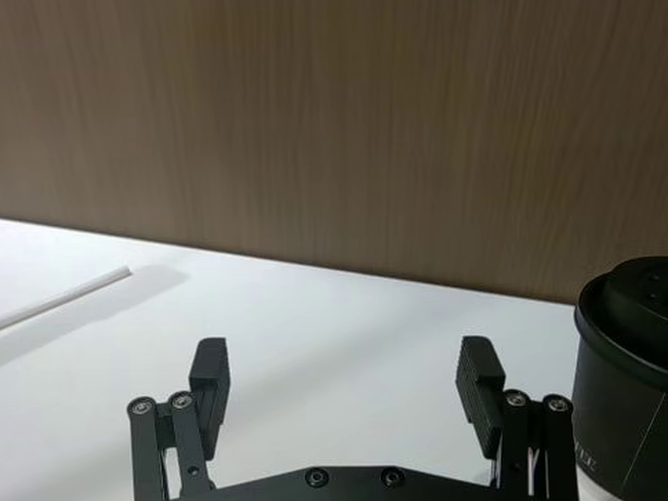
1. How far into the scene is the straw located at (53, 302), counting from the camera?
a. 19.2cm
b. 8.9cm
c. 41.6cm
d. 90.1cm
c.
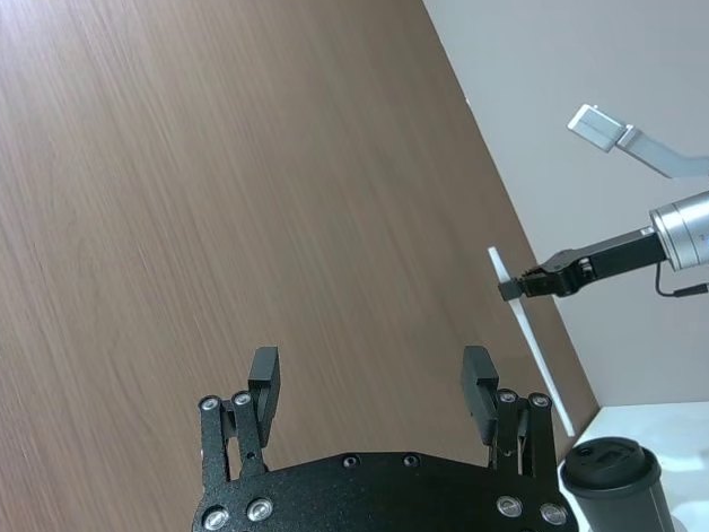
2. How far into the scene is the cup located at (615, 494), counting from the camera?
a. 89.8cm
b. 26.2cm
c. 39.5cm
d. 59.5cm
c.
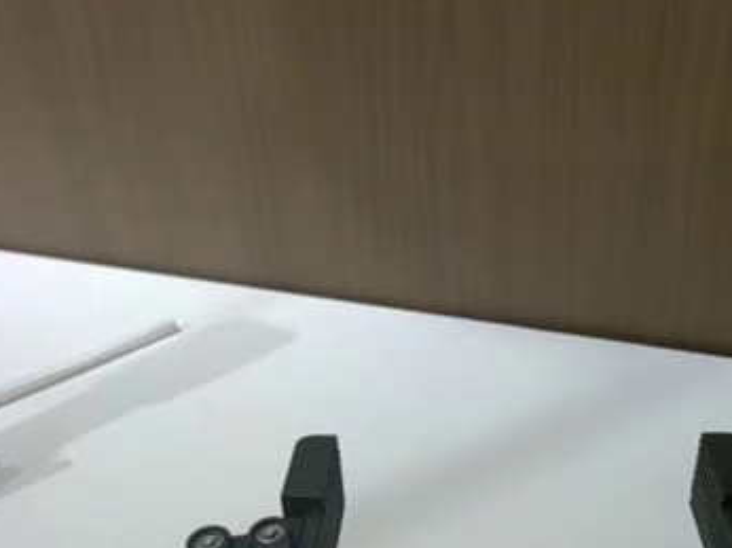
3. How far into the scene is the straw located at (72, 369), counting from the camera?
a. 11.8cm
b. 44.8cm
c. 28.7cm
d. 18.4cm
b.
